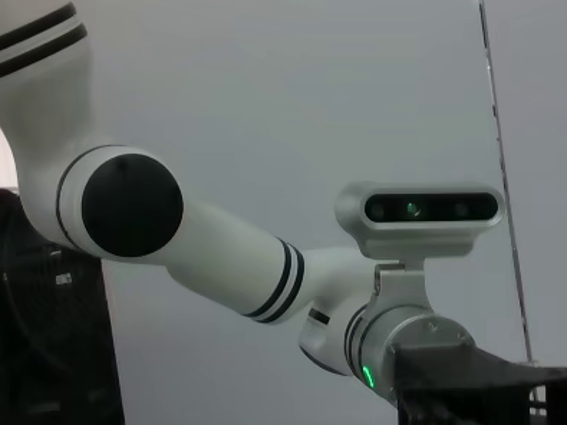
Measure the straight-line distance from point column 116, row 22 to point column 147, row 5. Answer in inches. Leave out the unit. 1.1
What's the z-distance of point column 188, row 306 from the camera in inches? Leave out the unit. 28.9
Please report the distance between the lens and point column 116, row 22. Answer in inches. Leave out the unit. 29.0
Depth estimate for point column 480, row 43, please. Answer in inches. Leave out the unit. 27.3
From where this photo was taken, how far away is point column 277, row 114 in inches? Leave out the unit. 28.5
